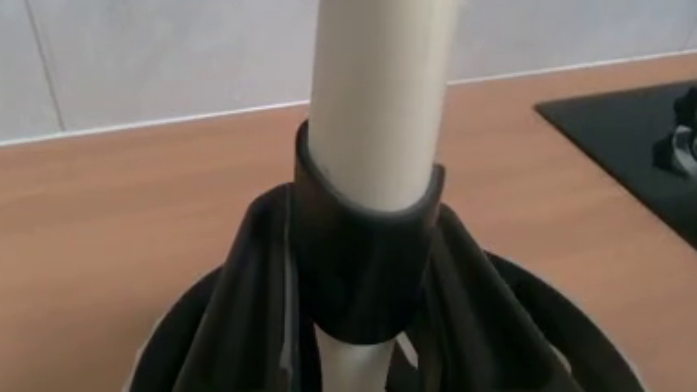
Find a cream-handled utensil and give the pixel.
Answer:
(387, 33)

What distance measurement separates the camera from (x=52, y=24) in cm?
54.2

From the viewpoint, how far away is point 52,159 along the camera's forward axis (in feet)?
1.76

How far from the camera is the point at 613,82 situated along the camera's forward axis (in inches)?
28.69

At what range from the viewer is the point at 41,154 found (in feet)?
1.78

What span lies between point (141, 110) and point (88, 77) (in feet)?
0.20

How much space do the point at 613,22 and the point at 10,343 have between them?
0.70 m

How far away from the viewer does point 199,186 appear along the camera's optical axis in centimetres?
52.7

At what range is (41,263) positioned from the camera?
429 millimetres

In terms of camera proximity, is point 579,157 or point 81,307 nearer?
point 81,307

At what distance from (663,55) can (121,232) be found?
0.68m

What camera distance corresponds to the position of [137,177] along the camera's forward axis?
1.736ft

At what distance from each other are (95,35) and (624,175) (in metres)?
0.52

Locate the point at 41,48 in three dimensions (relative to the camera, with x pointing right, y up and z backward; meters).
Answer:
(-0.292, 0.140, -0.551)

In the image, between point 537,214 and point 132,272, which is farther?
point 537,214

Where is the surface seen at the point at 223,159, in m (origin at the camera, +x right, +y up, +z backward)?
(-0.121, 0.035, -0.565)

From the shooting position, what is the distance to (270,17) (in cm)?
60.6

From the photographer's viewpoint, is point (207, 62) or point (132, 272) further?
point (207, 62)
